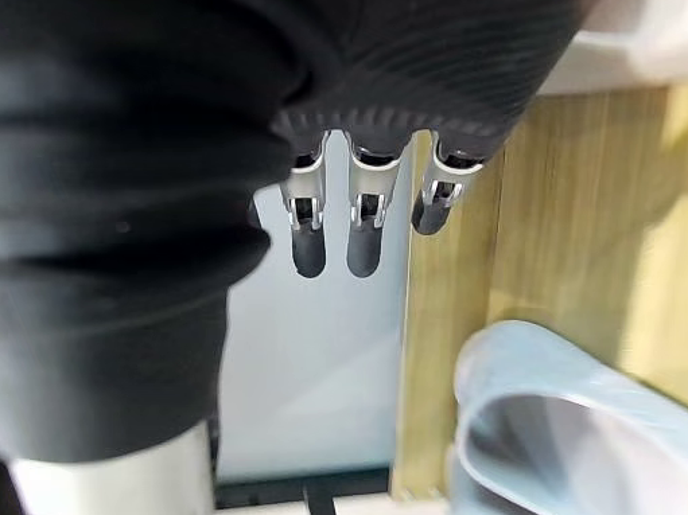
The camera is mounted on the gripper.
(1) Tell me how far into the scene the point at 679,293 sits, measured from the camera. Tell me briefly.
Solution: Depth: 18.1 cm.
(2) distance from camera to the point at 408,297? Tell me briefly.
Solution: About 33.2 cm from the camera.
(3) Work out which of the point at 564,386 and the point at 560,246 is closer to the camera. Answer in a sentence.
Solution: Pretty sure it's the point at 564,386.
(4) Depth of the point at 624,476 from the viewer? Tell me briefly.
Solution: Approximately 18.6 cm.
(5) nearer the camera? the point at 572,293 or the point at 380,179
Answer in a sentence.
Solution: I'd say the point at 380,179.
